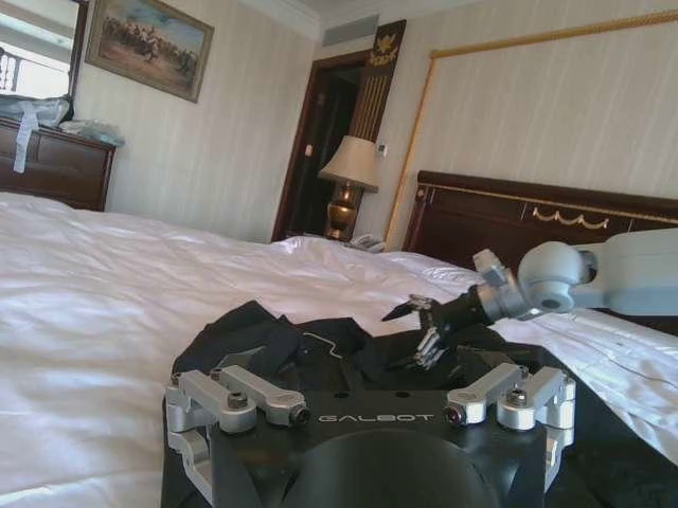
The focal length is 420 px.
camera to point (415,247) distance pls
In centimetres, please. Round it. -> 268 centimetres.
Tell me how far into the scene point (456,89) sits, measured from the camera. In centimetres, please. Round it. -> 263 centimetres.
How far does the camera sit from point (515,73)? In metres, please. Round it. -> 2.32 metres.
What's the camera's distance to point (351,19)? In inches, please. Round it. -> 140 inches.
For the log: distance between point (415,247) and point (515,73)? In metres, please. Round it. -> 1.14 metres.
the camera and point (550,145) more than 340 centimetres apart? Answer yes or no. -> No.
